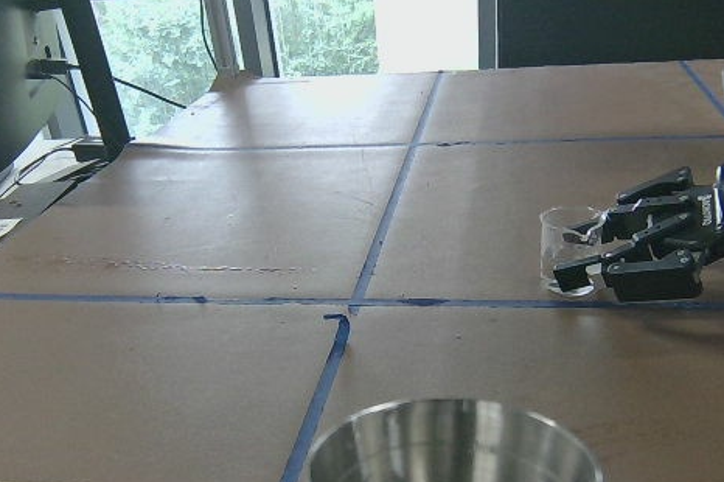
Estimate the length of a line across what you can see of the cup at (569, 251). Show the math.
True span ≈ 4.7 cm
Opposite edges: (541, 251), (602, 251)
Span in pixels = 602 − 541 = 61 px
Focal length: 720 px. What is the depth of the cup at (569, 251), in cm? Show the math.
Distance from the camera = focal length × true span / span in pixels = 720 × 4.7 / 61 = 55.5 cm
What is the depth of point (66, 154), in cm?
130.0
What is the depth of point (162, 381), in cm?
51.7
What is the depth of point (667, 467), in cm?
40.7
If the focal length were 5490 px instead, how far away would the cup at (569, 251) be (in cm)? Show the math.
Distance from the camera = focal length × true span / span in pixels = 5490 × 4.7 / 61 = 423.0 cm
